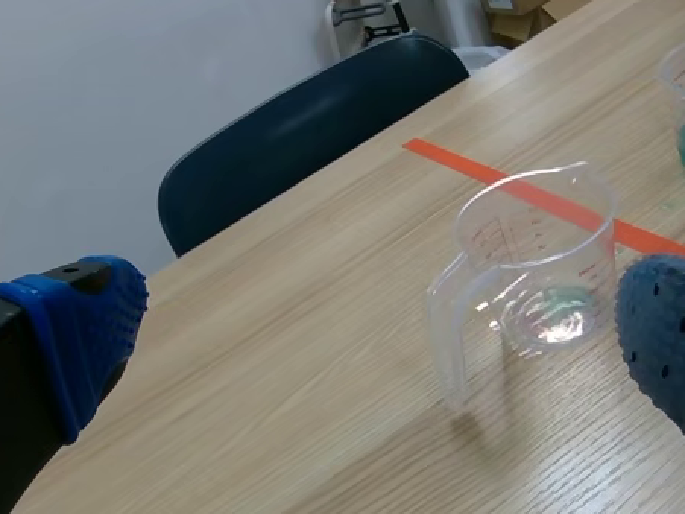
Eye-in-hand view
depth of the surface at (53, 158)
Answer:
96.3 cm
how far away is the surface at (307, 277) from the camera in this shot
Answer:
54.8 cm
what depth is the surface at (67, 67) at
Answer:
104.8 cm
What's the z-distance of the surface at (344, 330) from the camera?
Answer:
46.9 cm
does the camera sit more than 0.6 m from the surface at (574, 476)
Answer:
nope
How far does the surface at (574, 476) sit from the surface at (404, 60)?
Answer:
59.5 cm
